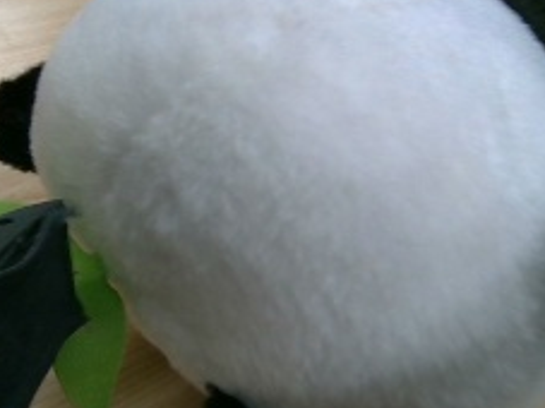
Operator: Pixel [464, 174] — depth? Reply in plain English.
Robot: Close to 80 mm.
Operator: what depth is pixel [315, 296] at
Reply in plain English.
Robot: Maybe 81 mm.
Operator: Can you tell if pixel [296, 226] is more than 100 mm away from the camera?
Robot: No
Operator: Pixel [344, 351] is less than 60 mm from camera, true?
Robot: No
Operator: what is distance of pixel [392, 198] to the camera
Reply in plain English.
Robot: Maybe 79 mm.
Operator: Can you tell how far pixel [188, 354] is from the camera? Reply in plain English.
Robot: Close to 93 mm.
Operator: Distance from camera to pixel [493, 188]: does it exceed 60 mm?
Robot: Yes
